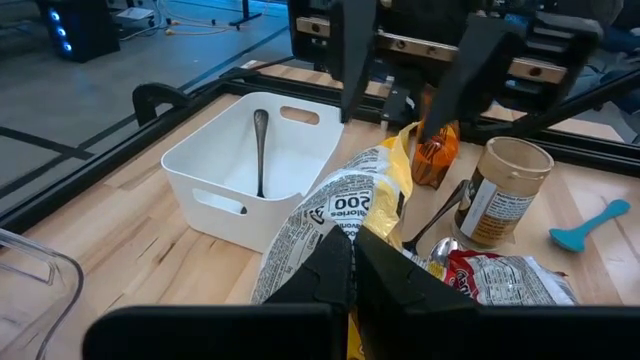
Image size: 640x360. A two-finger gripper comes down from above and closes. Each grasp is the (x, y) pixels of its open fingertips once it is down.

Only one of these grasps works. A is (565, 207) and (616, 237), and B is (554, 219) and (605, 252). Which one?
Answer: B

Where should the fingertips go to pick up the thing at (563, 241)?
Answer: [[563, 225], [594, 250]]

